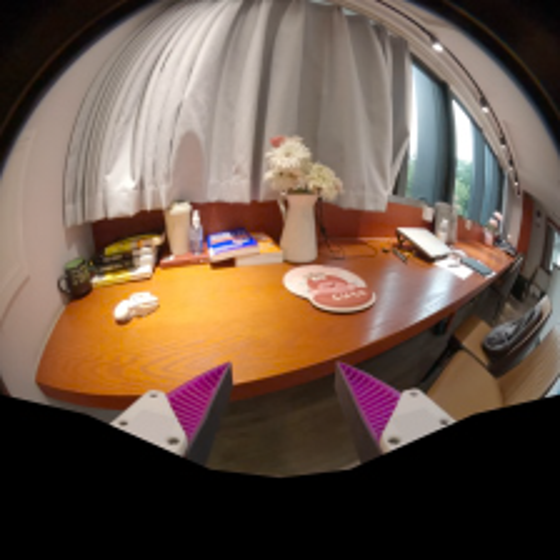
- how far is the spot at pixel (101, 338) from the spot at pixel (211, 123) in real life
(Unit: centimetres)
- 69.4 centimeters
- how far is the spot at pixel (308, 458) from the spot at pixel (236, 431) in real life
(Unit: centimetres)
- 40.3 centimeters
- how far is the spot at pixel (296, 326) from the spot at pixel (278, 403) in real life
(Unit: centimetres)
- 92.5 centimeters
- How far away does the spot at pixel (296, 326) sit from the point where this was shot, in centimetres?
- 42.0 centimeters
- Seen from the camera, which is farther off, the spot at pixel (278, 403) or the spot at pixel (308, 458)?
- the spot at pixel (278, 403)
